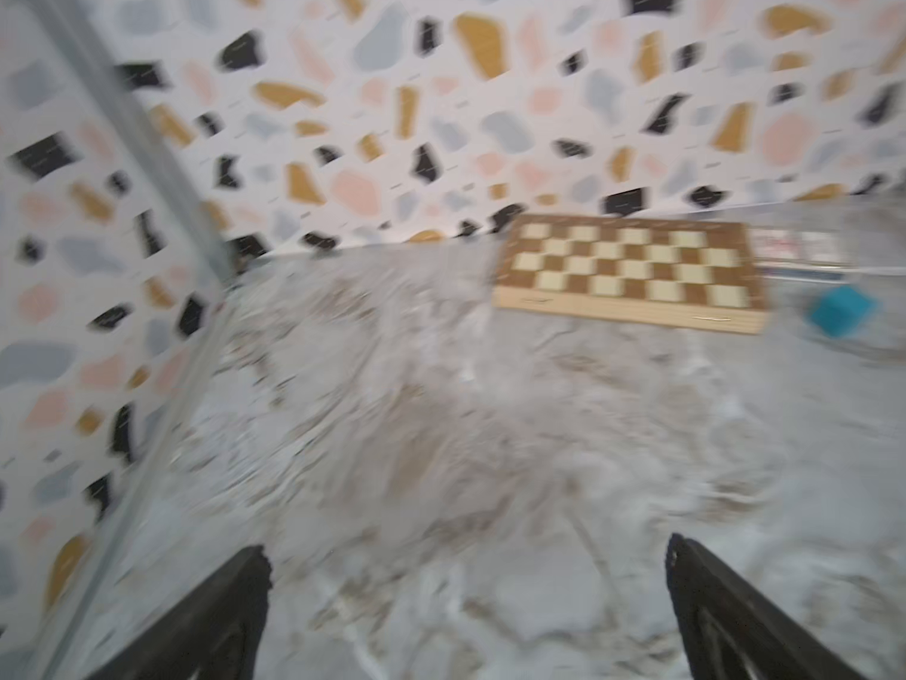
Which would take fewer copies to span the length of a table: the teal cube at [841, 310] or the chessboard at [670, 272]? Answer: the chessboard
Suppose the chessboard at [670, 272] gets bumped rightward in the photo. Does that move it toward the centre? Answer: no
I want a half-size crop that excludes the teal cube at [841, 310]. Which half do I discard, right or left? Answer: right
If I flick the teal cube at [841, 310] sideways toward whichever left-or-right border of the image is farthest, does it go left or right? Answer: left
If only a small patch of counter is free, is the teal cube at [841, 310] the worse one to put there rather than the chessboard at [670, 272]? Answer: no
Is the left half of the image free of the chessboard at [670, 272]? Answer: yes
